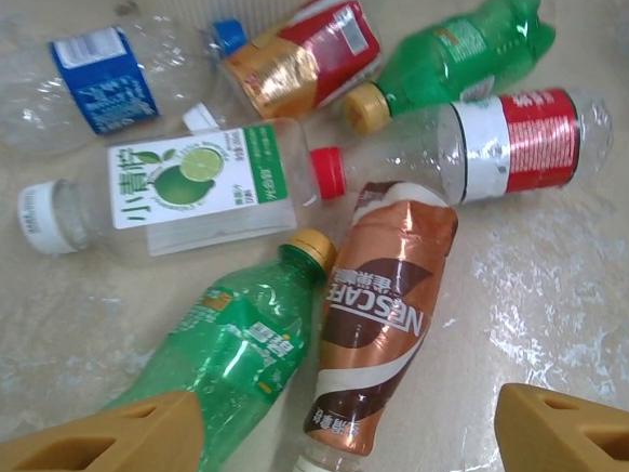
Query: Could you check whether the gripper is right or left of the lime-label bottle located at x=184, y=198 in this image?
Result: Right
Query: Which horizontal direction does the lime-label bottle located at x=184, y=198 take toward the brown Nescafe bottle located at x=378, y=319 in this image, right or left?
Result: Right
Query: which direction does the green bottle located at x=227, y=362 need to be dragged to reach the brown Nescafe bottle located at x=378, y=319, right or left?
Result: Right
Query: In the displayed image, does the green bottle located at x=227, y=362 lie down or up relative to the lime-label bottle located at x=184, y=198?
Result: Down
Query: Going by the picture alone, is the lime-label bottle located at x=184, y=198 up or down from the brown Nescafe bottle located at x=378, y=319? One word.
Result: Up
